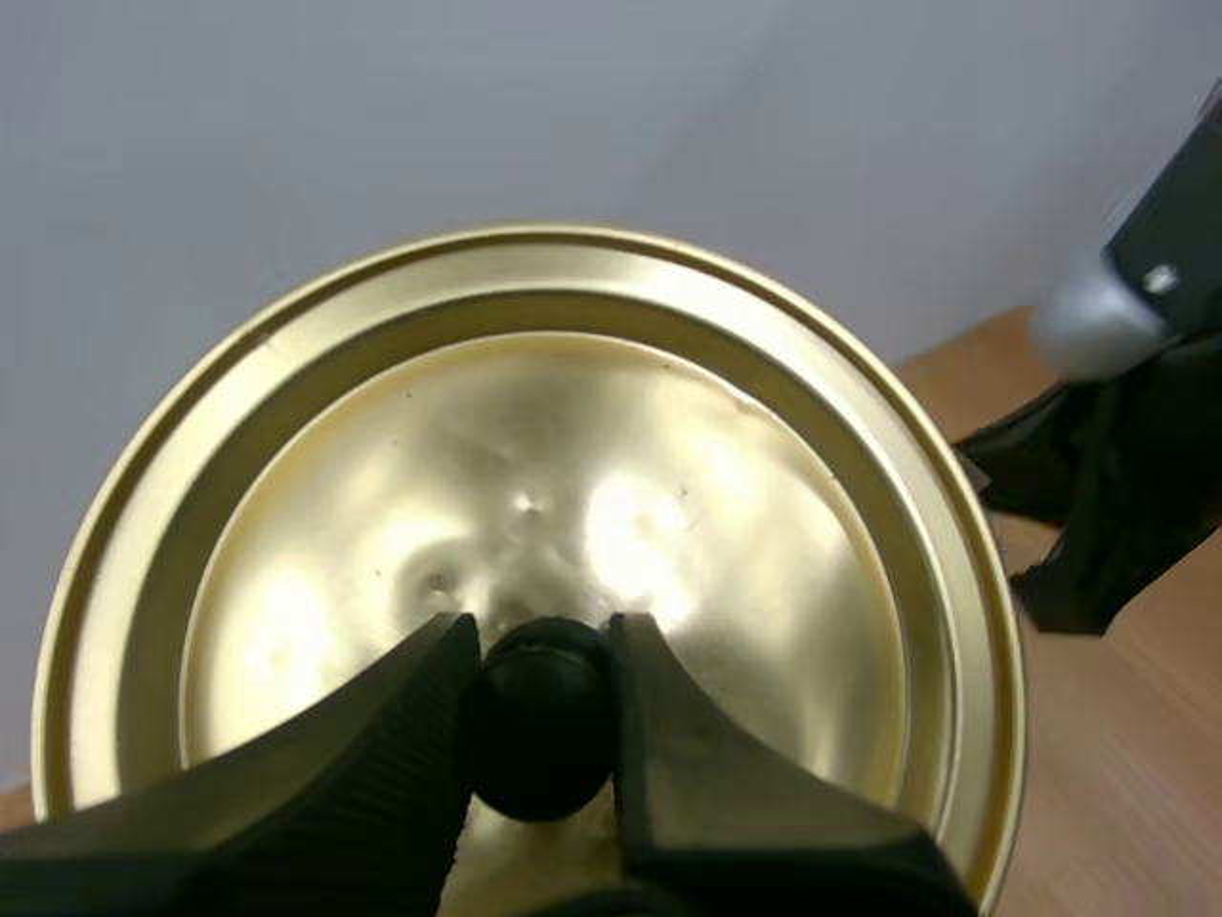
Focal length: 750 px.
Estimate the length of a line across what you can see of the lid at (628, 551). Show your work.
Actual size ~ 15.9 cm
Edges: (96, 500), (1005, 587)
Apparent size = sqrt((1005 - 96)**2 + (587 - 500)**2) = 913 px
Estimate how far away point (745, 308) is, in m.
0.143
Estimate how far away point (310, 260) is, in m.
0.305
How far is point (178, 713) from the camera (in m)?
0.132
